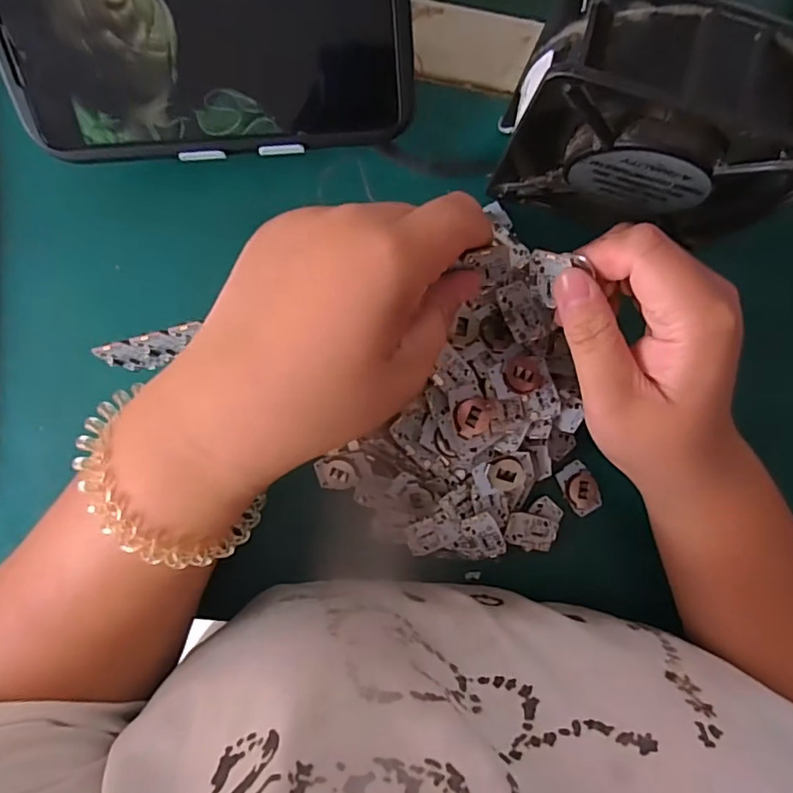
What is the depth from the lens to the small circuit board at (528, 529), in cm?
30.6
